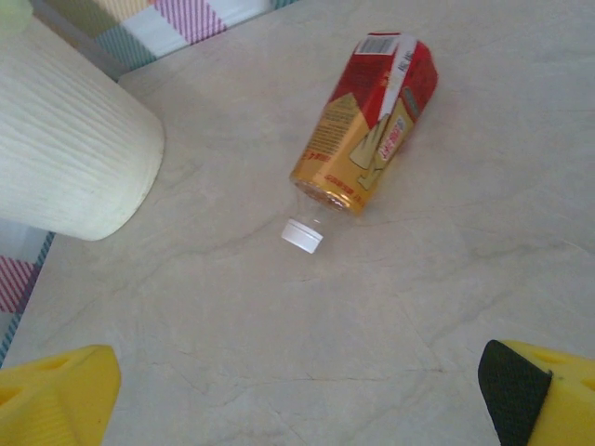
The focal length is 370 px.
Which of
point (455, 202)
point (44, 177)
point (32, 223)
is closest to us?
point (455, 202)

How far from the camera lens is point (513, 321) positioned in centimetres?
22.7

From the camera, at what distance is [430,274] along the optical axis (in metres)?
0.264

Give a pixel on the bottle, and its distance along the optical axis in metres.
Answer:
[367, 139], 0.270 metres

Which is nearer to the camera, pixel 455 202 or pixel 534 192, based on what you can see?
pixel 534 192

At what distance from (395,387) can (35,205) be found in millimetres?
432

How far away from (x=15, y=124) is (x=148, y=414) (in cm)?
31.7

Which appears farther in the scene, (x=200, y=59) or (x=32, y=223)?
(x=200, y=59)

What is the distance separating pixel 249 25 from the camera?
0.523m

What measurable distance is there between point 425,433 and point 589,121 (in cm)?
23.4

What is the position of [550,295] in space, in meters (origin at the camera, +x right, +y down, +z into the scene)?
(0.158, 0.044, 0.221)

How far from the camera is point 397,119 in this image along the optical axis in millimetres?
279

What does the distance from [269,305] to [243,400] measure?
8.2 centimetres

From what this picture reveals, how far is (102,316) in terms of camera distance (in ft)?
1.501

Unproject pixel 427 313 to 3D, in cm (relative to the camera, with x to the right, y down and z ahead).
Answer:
(9.4, 6.3, 25.6)

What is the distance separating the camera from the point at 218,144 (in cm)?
45.9

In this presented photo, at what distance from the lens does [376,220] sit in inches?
11.93

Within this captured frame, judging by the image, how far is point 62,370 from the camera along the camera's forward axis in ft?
0.247
